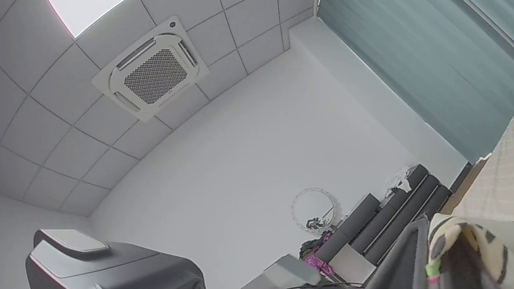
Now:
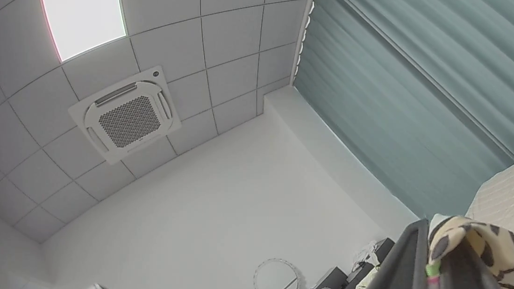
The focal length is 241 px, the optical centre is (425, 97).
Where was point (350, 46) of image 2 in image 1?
out of view
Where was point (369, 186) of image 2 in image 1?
[400, 112]
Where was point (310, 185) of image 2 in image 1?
[342, 115]
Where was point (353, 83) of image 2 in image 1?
[378, 6]
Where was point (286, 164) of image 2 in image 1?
[317, 96]
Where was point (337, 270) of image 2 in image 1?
[370, 196]
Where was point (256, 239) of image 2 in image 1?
[292, 171]
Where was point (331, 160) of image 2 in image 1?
[360, 89]
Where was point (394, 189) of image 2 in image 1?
[425, 116]
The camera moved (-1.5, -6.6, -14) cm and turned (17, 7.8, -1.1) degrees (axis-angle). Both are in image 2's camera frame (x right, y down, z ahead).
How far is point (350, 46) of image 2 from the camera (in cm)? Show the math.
In image 1: out of view, so can't triangulate
Estimated depth ≈ 235.4 cm
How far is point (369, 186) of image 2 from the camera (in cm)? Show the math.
In image 1: (400, 112)
Lens distortion: small
Without the rotation = (400, 112) rotated by (-17, -7.8, 1.1) degrees = (362, 188)
Disparity in x = 362 − 369 = -7 px, too small to triangulate
Estimated depth ≈ 284.8 cm
